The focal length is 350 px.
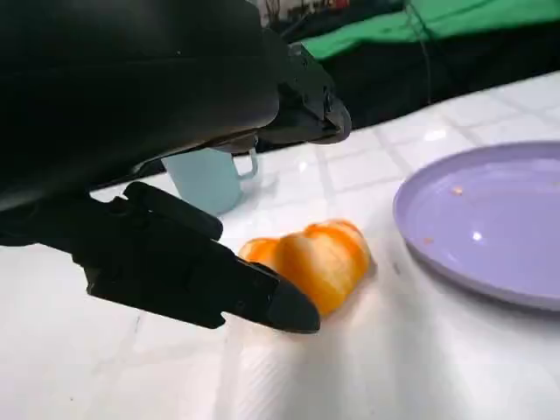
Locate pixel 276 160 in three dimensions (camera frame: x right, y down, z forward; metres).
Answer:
(-0.013, -0.076, 0.518)

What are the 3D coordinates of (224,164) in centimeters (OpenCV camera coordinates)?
(-6.8, -5.3, 39.2)

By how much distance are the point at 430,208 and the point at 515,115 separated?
24.6 cm

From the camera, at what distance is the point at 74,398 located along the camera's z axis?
0.235 m

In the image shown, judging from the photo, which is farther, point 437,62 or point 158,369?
point 437,62

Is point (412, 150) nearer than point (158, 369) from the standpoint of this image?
No

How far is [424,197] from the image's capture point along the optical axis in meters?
0.309

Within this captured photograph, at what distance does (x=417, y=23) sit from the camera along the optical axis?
65.8 centimetres

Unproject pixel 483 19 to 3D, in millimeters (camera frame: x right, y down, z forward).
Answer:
(366, -355, 627)

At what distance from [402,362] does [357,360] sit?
2.5 cm

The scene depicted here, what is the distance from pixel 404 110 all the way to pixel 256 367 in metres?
0.646

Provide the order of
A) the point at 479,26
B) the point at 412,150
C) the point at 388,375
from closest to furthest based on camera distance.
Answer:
the point at 388,375, the point at 412,150, the point at 479,26

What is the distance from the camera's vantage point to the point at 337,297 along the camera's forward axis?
0.224 meters

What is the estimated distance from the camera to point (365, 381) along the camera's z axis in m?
0.192

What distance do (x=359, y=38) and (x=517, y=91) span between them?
303 millimetres

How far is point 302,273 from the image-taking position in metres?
0.219

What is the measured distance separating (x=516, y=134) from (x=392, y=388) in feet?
1.140

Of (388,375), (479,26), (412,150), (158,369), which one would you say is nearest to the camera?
(388,375)

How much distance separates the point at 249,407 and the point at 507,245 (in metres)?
0.207

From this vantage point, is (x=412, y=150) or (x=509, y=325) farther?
(x=412, y=150)

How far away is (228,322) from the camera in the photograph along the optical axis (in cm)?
26.0

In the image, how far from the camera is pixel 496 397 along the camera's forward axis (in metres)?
0.167

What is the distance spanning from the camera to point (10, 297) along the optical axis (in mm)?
376
